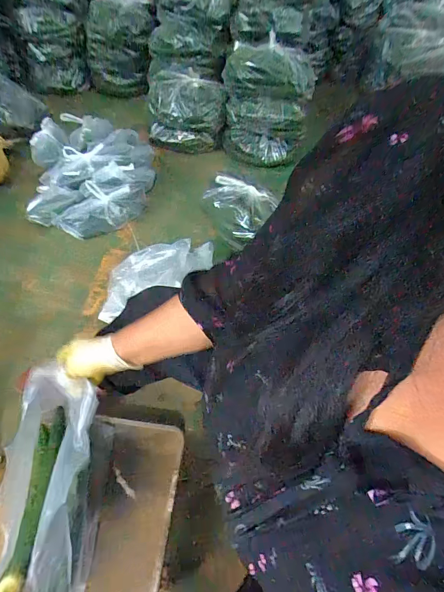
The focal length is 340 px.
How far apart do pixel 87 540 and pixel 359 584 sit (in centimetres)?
60.1

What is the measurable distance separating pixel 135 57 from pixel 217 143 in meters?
0.590

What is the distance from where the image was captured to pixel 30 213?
1.274 m

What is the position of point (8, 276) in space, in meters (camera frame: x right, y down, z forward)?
(-0.699, -0.065, 1.107)

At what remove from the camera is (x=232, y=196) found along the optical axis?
3.948ft

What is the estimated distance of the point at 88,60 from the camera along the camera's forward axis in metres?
1.919

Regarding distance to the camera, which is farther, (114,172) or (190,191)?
(190,191)

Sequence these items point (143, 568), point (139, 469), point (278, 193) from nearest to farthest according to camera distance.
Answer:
point (143, 568)
point (139, 469)
point (278, 193)

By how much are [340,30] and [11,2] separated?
1.800 meters

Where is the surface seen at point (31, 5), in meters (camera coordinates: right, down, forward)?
(-0.900, -1.373, 1.600)

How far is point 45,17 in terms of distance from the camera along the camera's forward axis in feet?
5.444

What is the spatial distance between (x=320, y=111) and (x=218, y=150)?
1.783ft

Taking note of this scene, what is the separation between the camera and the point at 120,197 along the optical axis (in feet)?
4.224

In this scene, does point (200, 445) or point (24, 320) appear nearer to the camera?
point (200, 445)

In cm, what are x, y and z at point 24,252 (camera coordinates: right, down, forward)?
(-67.2, -14.9, 115.4)

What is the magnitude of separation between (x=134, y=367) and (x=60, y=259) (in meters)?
0.809

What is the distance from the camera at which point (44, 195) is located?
4.261 feet

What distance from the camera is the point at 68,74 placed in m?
1.998

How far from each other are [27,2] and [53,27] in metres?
0.176

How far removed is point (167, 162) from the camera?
62.28 inches

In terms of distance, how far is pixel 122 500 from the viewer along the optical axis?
0.655 meters

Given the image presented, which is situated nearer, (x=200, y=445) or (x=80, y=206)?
(x=200, y=445)

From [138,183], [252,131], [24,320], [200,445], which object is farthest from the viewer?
[252,131]
